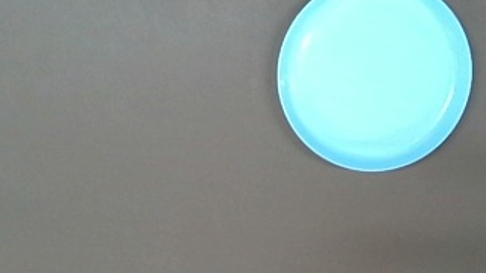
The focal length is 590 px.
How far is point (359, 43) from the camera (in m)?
0.572
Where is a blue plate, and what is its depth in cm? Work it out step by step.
Position in the image: (375, 56)
Opposite edges: (278, 73), (471, 73)
Size in the image = 471 - 278 = 193 px
Actual size ~ 18.5 cm
Distance = focal length * actual size / size in the image = 590 * 18.5 / 193 = 56.6 cm
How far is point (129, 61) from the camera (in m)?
0.599
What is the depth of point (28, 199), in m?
0.638
